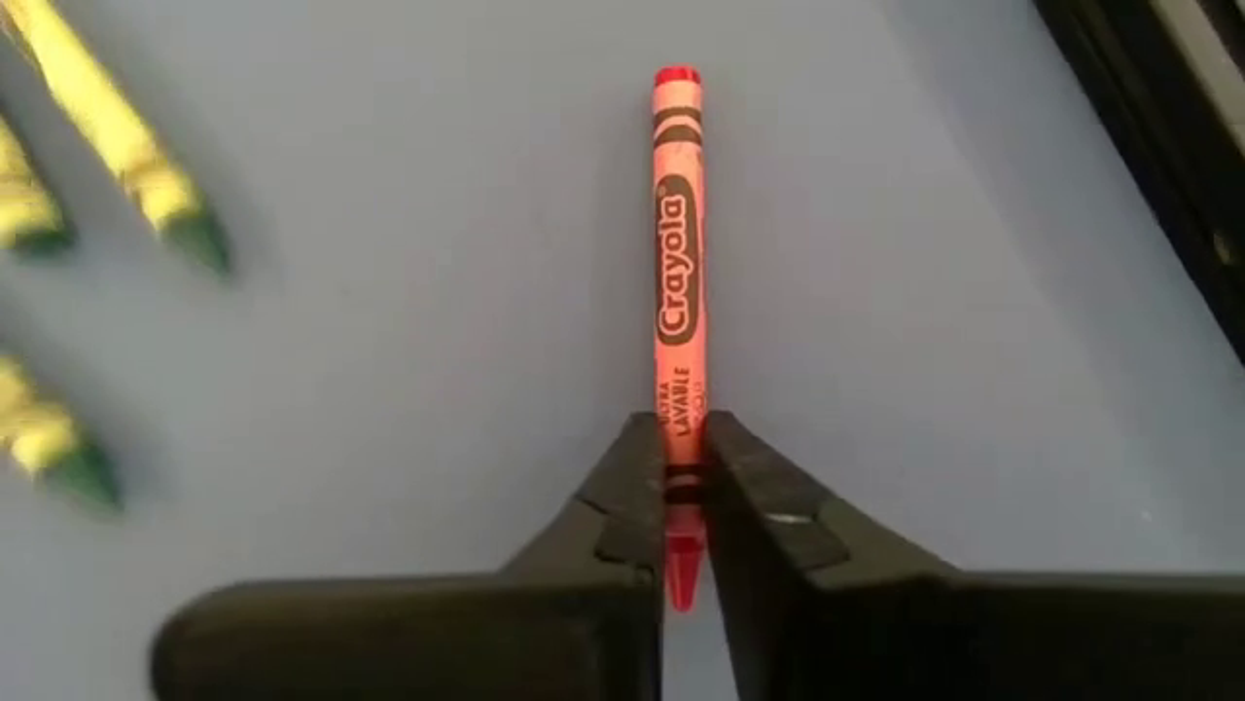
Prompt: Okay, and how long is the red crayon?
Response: 3.6 inches.

